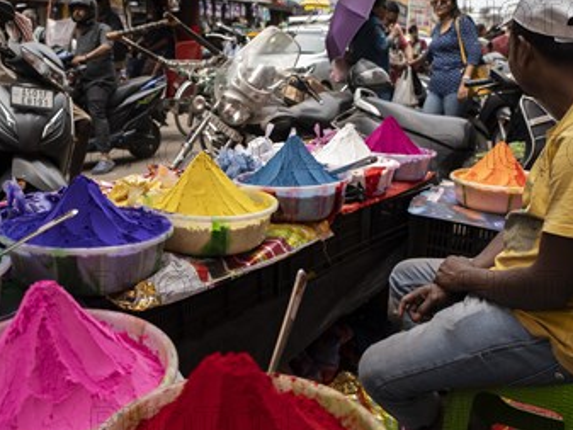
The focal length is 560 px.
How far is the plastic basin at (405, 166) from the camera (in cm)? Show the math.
Edge pixels: (378, 158), (435, 154)
True span ≈ 29.1 cm
Apparent span = √((435 - 378)² + (158 - 154)²) = 57 px
Depth = focal length × true span / apparent span = 560 × 29.1 / 57 = 285.9 cm
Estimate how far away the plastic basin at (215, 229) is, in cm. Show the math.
Edge pixels: (166, 247), (277, 208)
True span ≈ 36.4 cm
Apparent span = √((277 - 166)² + (247 - 208)²) = 118 px
Depth = focal length × true span / apparent span = 560 × 36.4 / 118 = 172.7 cm
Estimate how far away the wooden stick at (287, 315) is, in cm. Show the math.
Edge pixels: (304, 270), (272, 375)
True span ≈ 21.4 cm
Apparent span = √((304 - 272)² + (375 - 270)²) = 110 px
Depth = focal length × true span / apparent span = 560 × 21.4 / 110 = 108.9 cm
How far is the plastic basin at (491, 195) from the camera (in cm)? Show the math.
Edge pixels: (450, 178), (522, 197)
True span ≈ 32.6 cm
Apparent span = √((522 - 450)² + (197 - 178)²) = 74 px
Depth = focal length × true span / apparent span = 560 × 32.6 / 74 = 246.7 cm
